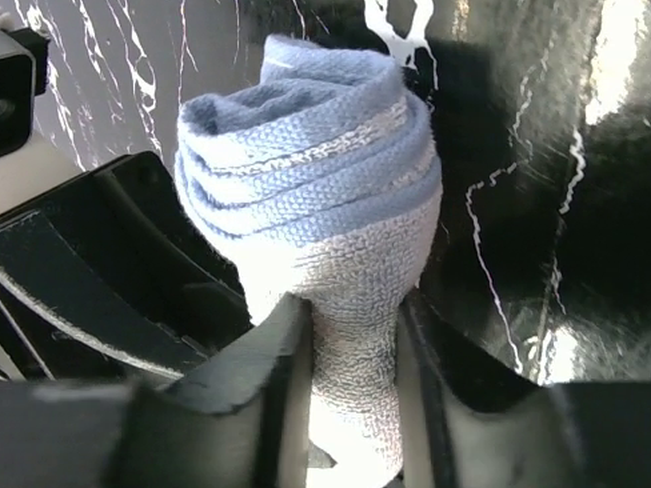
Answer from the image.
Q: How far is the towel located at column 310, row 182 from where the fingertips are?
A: approximately 2.1 inches
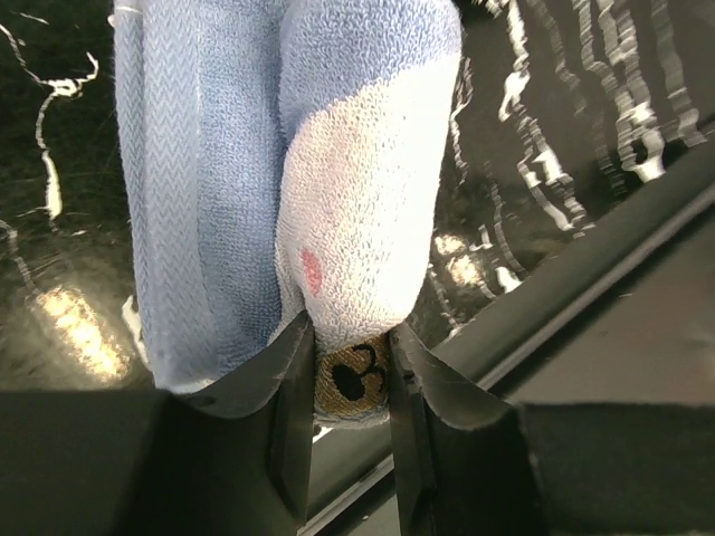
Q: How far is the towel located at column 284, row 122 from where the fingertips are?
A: approximately 2.8 inches
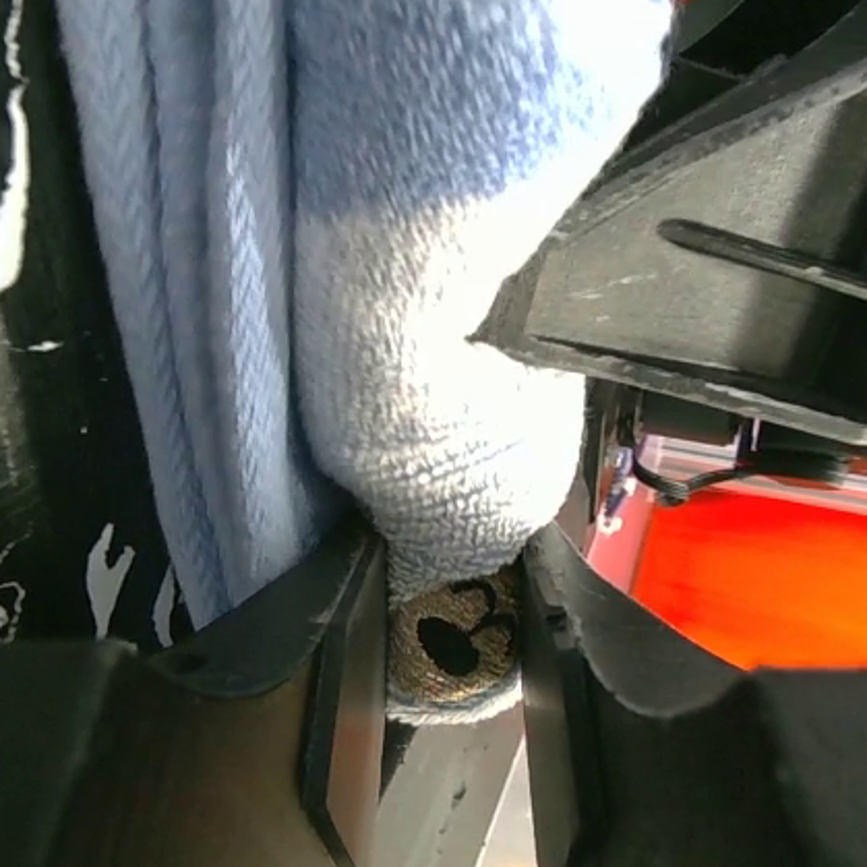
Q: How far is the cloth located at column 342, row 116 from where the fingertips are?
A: approximately 3.3 inches
